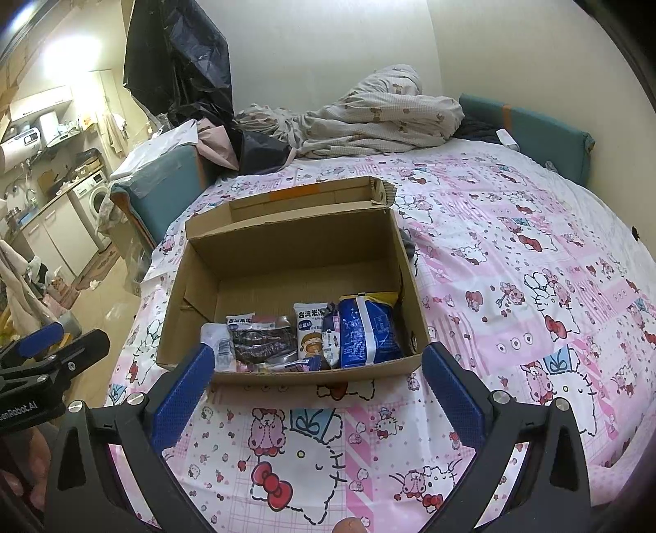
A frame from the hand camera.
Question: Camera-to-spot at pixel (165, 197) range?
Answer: 620 millimeters

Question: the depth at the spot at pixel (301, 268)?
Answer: 380 millimeters

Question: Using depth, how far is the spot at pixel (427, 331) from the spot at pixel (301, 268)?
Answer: 223 millimeters

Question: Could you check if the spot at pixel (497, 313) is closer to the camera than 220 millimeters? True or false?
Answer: false

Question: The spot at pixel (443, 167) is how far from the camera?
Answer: 681 millimeters

